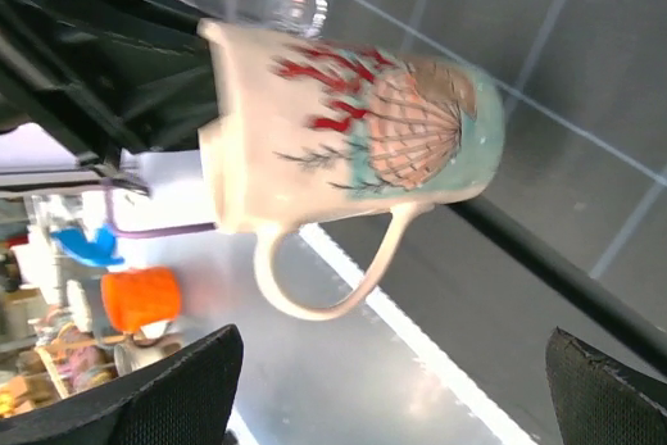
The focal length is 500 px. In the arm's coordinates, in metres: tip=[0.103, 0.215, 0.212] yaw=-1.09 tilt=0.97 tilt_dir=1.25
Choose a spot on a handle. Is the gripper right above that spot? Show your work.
Handle: at (270, 235)
Going straight down, the gripper lands at: (646, 247)
Offset right in the image ≈ -0.096 m
Offset up in the image ≈ 0.016 m
Image right, in the arm's axes = (cos(yaw), sin(yaw)) = (cos(-1.09), sin(-1.09)) = (0.462, -0.887)
Image up, in the arm's axes = (-sin(yaw), cos(yaw)) = (0.887, 0.462)
Move = offset right * image right + offset up * image up = -0.096 * (0.462, -0.887) + 0.016 * (0.887, 0.462) = (-0.030, 0.093) m
Goal = tip + move = (0.103, 0.215) + (-0.030, 0.093) = (0.073, 0.308) m
Length of the move = sqrt((-0.030)^2 + 0.093^2) = 0.098 m
Lined up (within 0.02 m)? 0.098 >= 0.02, so no
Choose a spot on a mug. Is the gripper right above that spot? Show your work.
Mug: at (330, 130)
Going straight down, the gripper lands at: (646, 247)
Offset right in the image ≈ -0.072 m
Offset up in the image ≈ 0.061 m
Image right, in the arm's axes = (cos(yaw), sin(yaw)) = (cos(-1.09), sin(-1.09)) = (0.462, -0.887)
Image up, in the arm's axes = (-sin(yaw), cos(yaw)) = (0.887, 0.462)
Move = offset right * image right + offset up * image up = -0.072 * (0.462, -0.887) + 0.061 * (0.887, 0.462) = (0.021, 0.092) m
Goal = tip + move = (0.103, 0.215) + (0.021, 0.092) = (0.124, 0.307) m
Length of the move = sqrt(0.021^2 + 0.092^2) = 0.094 m
Lined up (within 0.02 m)? 0.094 >= 0.02, so no
